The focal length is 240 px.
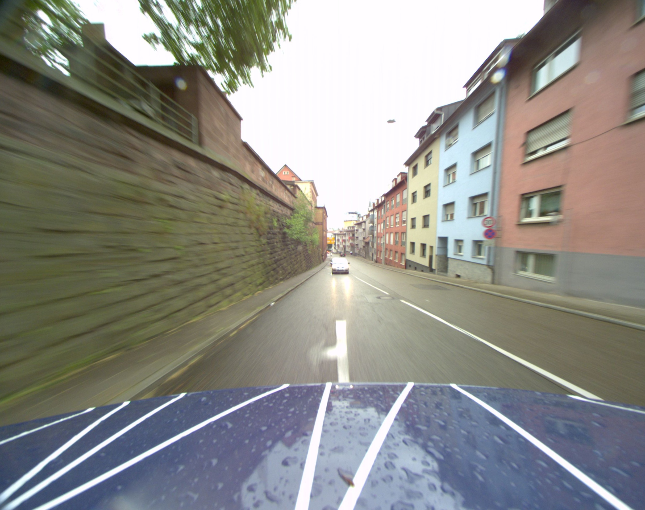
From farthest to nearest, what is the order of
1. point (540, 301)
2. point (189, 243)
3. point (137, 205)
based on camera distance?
1. point (540, 301)
2. point (189, 243)
3. point (137, 205)

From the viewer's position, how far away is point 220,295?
7.19 meters

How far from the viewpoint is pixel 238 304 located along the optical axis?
26.9ft

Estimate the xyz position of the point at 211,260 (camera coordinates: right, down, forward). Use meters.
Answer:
(-3.20, 0.16, 7.10)

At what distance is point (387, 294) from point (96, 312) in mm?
9255

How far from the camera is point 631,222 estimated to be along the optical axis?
22.2ft

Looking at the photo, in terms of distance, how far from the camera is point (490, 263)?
13.0m

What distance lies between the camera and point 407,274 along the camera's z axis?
23228 millimetres

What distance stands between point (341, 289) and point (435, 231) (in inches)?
504

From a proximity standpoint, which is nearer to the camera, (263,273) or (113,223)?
(113,223)

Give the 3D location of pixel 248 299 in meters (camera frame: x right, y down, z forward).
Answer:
(-2.75, 1.69, 9.16)

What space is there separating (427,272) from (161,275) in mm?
21882

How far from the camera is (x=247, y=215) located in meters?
10.4

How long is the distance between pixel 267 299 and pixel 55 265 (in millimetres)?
6433

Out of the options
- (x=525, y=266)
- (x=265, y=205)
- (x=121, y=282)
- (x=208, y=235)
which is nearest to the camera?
(x=121, y=282)

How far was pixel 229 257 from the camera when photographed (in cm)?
835

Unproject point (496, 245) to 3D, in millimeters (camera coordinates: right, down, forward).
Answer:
(9366, -524, 12686)

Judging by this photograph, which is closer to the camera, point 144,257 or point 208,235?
point 144,257

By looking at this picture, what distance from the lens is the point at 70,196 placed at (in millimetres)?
3627

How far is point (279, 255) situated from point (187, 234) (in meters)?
8.98

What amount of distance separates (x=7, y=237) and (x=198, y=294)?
3.51 metres

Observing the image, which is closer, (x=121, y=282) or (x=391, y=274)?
(x=121, y=282)

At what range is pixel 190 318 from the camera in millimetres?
5687
